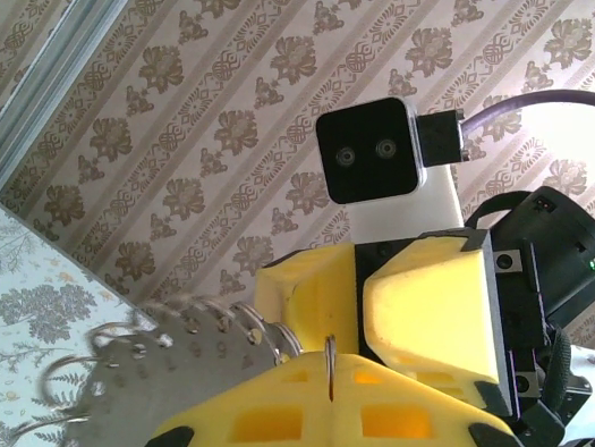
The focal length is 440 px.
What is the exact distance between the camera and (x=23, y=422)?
437mm

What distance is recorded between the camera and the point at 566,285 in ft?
0.71

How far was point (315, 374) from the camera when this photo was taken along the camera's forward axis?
0.266ft

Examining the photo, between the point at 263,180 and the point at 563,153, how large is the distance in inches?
17.80

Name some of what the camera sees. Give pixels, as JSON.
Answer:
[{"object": "keyring", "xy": [330, 363]}]

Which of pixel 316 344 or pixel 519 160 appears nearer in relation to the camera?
pixel 316 344

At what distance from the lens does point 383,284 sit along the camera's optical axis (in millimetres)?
105

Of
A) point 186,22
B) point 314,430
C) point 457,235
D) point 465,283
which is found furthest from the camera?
point 186,22

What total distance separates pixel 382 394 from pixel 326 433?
0.047 feet

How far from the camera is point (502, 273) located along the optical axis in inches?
6.80

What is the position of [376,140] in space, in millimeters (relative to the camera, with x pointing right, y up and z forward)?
(34, 36, 187)

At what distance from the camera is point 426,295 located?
106mm

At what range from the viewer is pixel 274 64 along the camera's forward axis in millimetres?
635

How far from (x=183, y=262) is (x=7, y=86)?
1.141 ft

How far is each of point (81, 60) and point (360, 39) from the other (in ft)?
1.34

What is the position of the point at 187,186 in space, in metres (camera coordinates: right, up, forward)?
(-0.169, 0.057, 0.693)

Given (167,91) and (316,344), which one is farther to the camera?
(167,91)

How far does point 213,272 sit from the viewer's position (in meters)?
0.73
